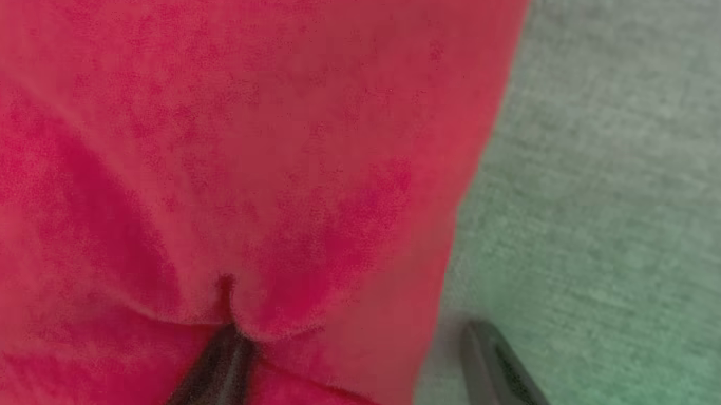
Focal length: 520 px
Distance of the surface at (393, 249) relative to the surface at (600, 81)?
0.043 m

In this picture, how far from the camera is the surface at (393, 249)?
0.083 m from the camera.

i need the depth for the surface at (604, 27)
It's roughly 0.086 m from the lens.

